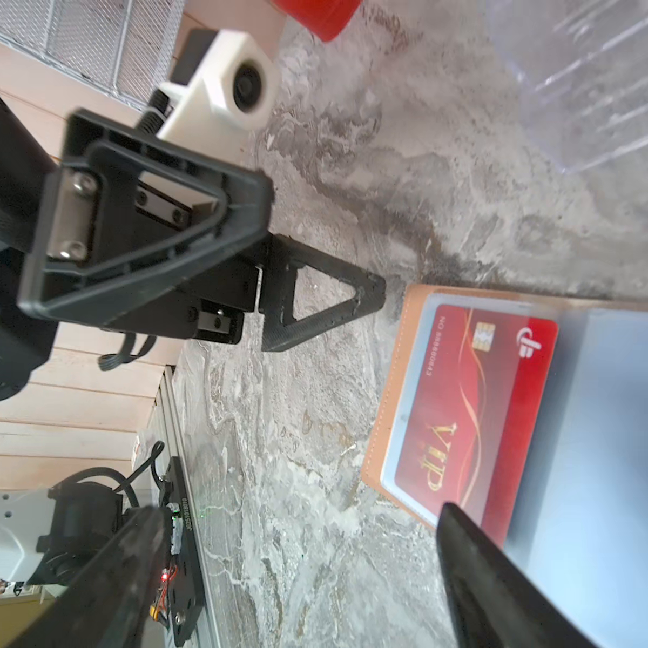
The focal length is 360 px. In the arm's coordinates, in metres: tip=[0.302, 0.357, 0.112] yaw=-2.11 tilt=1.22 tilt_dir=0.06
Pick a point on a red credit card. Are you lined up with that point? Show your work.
Red credit card: at (489, 352)
Spot straight below the gripper: (496, 518)
Offset right in the image ≈ 0.012 m
Offset up in the image ≈ 0.058 m
Image right, in the arm's axes = (cos(yaw), sin(yaw)) = (cos(-2.11), sin(-2.11)) = (-0.513, -0.858)
Image up, in the arm's axes = (-sin(yaw), cos(yaw)) = (0.858, -0.513)
Move = offset right · image right + offset up · image up = 0.012 · (-0.513, -0.858) + 0.058 · (0.858, -0.513) = (0.044, -0.040) m
Goal = tip + move = (0.302, 0.357) + (0.044, -0.040) = (0.346, 0.317) m
Distance to move = √(0.044² + (-0.040)²) = 0.059 m
Lined up (within 0.02 m)? 0.059 ≥ 0.02, so no
